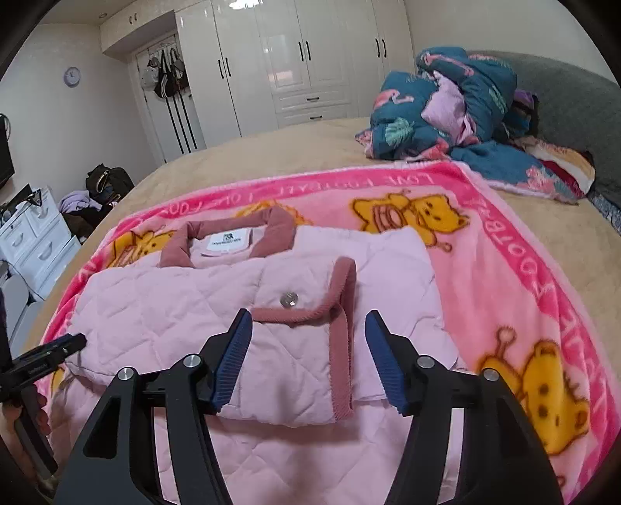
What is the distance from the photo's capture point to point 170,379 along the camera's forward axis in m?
0.060

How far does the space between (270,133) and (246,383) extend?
1.419 meters

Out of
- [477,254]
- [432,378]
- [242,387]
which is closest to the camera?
[432,378]

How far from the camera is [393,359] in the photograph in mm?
77

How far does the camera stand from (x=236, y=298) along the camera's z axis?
0.722 ft

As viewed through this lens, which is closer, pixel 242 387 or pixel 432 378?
pixel 432 378

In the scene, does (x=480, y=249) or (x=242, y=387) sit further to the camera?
(x=480, y=249)

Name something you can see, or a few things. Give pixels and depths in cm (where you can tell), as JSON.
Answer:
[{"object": "grey headboard", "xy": [563, 97]}, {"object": "snap", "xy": [288, 299], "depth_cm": 20.2}, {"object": "jacket", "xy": [175, 311], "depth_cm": 21.5}]

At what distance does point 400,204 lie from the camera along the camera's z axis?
43.2 centimetres

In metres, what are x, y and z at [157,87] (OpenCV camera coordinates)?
(-1.912, -2.113, 1.988)

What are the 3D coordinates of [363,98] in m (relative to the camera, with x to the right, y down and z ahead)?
(0.578, -1.645, 2.073)

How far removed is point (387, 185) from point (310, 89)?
210.5 centimetres

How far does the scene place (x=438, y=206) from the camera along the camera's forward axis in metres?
0.408

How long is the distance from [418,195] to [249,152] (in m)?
0.826

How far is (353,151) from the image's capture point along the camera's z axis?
79.5 cm

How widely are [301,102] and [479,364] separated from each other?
251.5 cm

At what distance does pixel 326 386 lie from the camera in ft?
0.462

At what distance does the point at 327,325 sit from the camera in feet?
0.578
